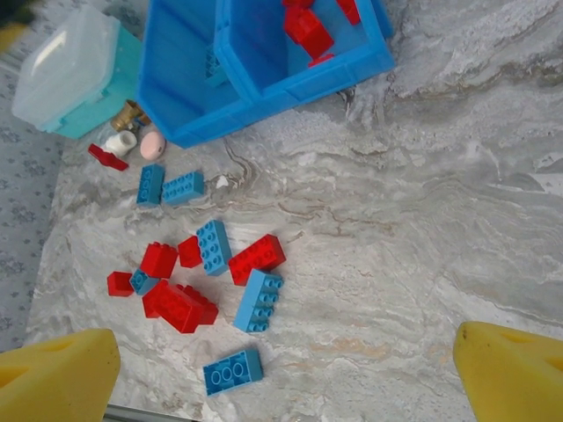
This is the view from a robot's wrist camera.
**Question:** Not the pixel distance, the real one: how far is point (283, 29) from point (348, 269)? Give it in meters.
**Answer:** ~0.335 metres

**Question:** What's the spatial distance between point (280, 16) and point (73, 331)? Give it in meters.
**Answer:** It's about 0.604 metres.

**Question:** Work out how far point (257, 210) is from point (526, 239). Give it in meters.
**Answer:** ~0.272 metres

**Question:** Estimate the camera's range to point (283, 29). Give it in meters.
**Answer:** About 0.463 metres.

**Question:** Say the depth of point (280, 16). Give it in meters.
**Answer:** That's 0.464 metres.

**Question:** Give the depth of point (526, 239) relative to the camera. Give it in meters.
**Answer:** Looks like 0.262 metres.

**Question:** Which one is less deep in the scene, point (73, 331) or point (348, 269)?
**Answer:** Point (348, 269), by the look of it.

**Question:** In terms of distance from the camera, does point (257, 210) exceed point (58, 19)?
**Answer:** No.

